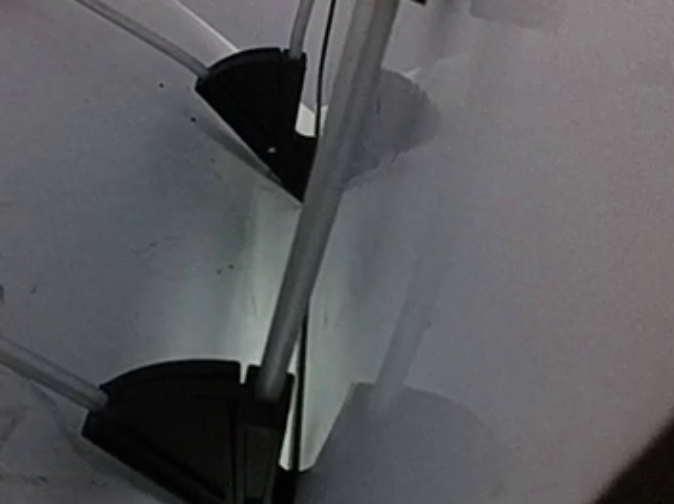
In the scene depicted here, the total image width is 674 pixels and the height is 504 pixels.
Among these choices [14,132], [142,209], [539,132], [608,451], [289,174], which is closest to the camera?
[608,451]

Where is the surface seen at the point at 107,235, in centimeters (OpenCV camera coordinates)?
(-6.3, -0.5, 17.1)

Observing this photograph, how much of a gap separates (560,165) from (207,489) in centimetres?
10.4

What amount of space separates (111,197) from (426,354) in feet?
0.433

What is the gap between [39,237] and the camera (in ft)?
0.497

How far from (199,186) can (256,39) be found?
15.4cm

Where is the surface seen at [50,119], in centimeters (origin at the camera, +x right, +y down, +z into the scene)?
(-8.5, -4.2, 18.1)

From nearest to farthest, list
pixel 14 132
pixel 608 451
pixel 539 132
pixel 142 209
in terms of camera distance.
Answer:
1. pixel 608 451
2. pixel 539 132
3. pixel 14 132
4. pixel 142 209

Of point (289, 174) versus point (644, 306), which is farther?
point (289, 174)

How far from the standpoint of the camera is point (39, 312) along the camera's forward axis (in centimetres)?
13.8

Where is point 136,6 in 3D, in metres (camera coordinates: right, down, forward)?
(-0.087, -0.112, 0.269)

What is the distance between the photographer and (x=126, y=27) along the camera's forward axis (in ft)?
0.825

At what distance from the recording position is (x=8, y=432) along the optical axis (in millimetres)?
114

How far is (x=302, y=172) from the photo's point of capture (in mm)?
266

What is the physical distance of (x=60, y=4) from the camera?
0.223 meters

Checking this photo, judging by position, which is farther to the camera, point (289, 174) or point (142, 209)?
point (289, 174)

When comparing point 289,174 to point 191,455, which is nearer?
point 191,455

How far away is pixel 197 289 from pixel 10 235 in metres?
0.059

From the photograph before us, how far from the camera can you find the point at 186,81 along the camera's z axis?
0.261 meters

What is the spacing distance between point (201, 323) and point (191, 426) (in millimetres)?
61

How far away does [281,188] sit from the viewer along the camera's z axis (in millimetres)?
266

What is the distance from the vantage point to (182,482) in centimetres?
12.7

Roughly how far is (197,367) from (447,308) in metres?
0.062
